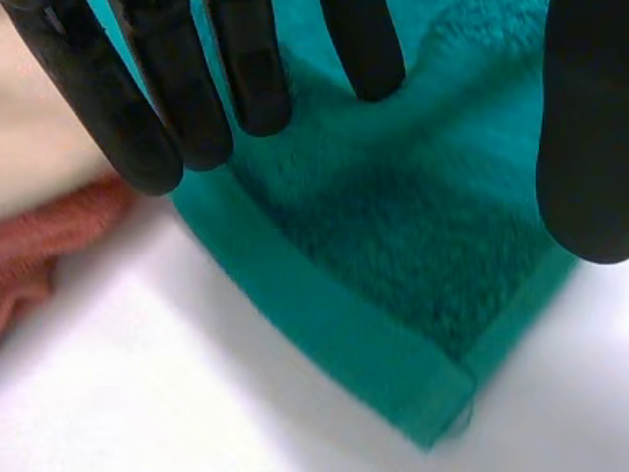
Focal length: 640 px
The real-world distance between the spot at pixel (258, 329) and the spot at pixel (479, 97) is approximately 4 in.
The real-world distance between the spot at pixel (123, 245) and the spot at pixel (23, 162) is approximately 2 in.
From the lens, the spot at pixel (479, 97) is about 6 in away.
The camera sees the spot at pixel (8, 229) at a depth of 8 in.
